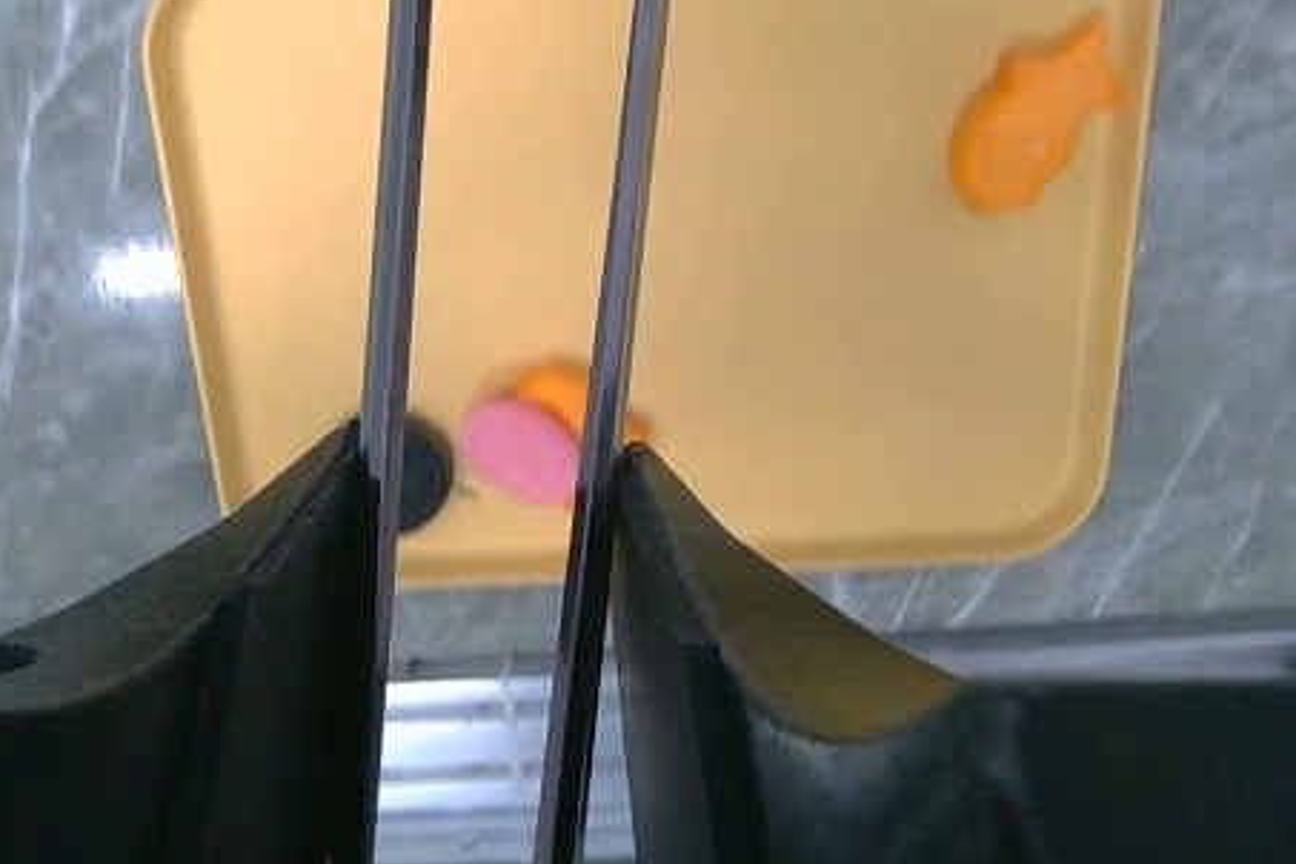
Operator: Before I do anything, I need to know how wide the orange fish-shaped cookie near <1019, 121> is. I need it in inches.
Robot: 1.3
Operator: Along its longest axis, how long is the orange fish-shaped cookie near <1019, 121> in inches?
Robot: 2.5
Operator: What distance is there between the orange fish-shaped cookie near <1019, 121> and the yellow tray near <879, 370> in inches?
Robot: 3.7
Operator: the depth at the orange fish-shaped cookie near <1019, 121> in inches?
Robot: 13.3
